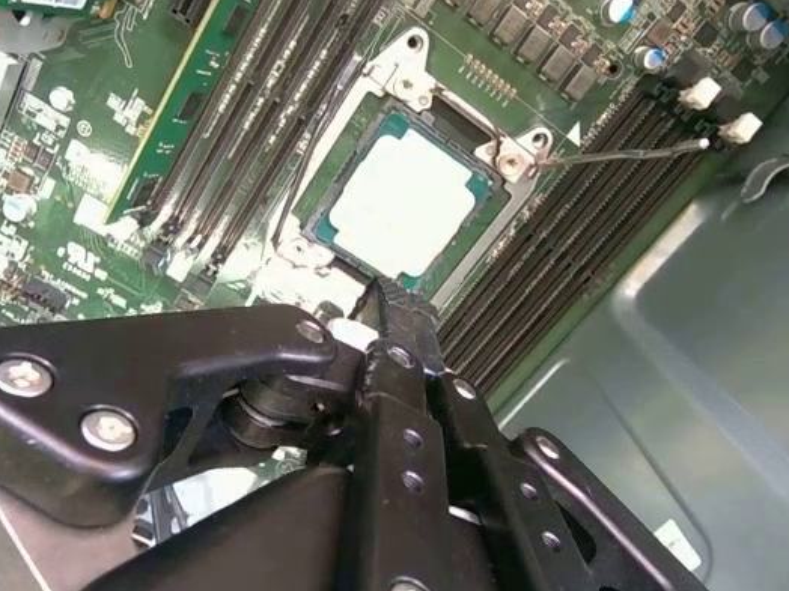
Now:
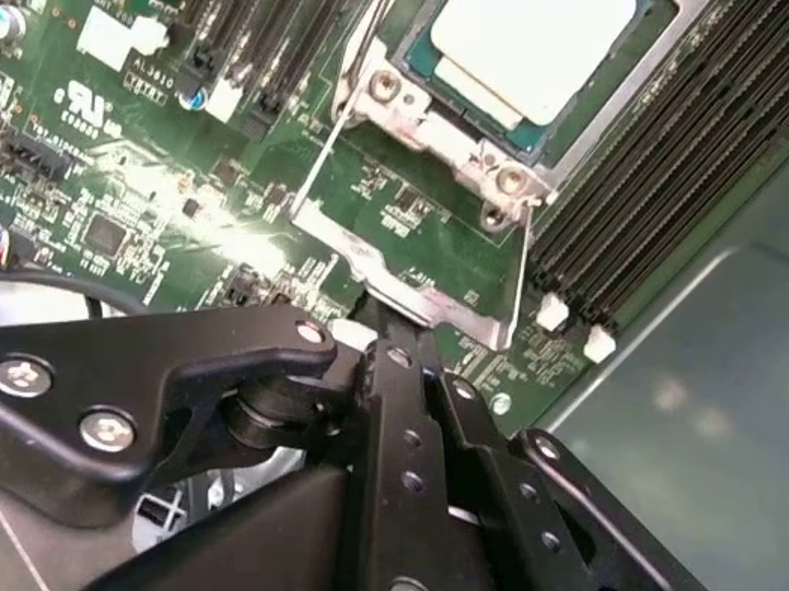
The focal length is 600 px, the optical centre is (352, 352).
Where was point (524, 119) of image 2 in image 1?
[402, 273]
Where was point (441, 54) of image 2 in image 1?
[337, 230]
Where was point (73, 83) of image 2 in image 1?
[71, 243]
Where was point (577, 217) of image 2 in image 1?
[449, 336]
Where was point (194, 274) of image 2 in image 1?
hidden
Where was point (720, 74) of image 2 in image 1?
[547, 237]
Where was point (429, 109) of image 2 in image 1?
[332, 264]
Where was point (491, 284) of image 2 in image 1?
hidden
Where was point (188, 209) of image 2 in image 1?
hidden
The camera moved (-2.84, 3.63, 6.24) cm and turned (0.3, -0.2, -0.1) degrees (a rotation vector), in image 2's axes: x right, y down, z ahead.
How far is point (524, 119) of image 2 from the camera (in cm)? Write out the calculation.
Match in image 1: (402, 273)
Lens distortion: small
Without the rotation = (402, 273) rotated by (-0.3, 0.2, 0.1) degrees = (404, 276)
Shift in y = 276 - 119 = 157 px
Pixels from centre = 276 - 352 = -76 px
Depth = (focal length * move down - pixels from centre * move ahead) / shift = (600 * 3.63 - (-76) * 6.24) / 157 = (2178 - (-474.24)) / 157 = 2652.24 / 157 = 16.9 cm
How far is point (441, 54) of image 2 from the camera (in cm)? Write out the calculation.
Match in image 1: (337, 230)
Lens distortion: small
Without the rotation = (337, 230) rotated by (-0.3, 0.2, 0.1) degrees = (339, 233)
Shift in y = 233 - 54 = 179 px
Pixels from centre = 233 - 352 = -119 px
Depth = (focal length * move down - pixels from centre * move ahead) / shift = (600 * 3.63 - (-119) * 6.24) / 179 = (2178 - (-742.56)) / 179 = 2920.56 / 179 = 16.3 cm
